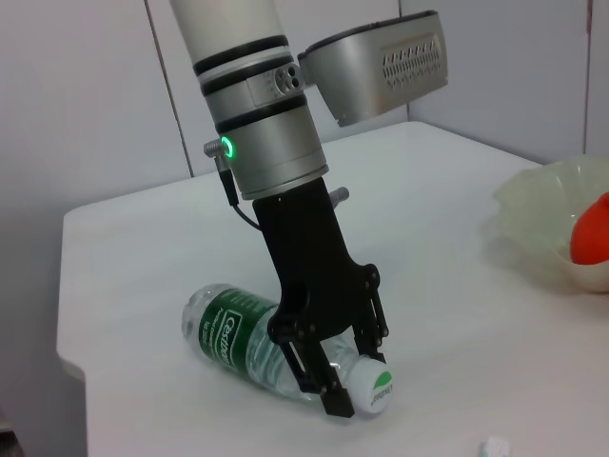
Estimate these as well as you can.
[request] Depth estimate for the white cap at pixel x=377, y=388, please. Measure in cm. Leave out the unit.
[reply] 36.9
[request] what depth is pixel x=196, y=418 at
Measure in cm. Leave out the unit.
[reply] 41.6
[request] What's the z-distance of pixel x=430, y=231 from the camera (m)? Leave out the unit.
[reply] 0.629
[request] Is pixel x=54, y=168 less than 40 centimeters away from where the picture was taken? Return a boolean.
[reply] False
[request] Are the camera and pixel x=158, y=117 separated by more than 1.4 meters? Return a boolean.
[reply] False
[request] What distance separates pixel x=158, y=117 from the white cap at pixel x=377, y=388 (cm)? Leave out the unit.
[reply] 63.6
